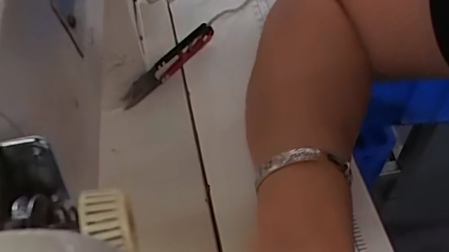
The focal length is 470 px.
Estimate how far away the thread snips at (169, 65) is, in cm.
40.7
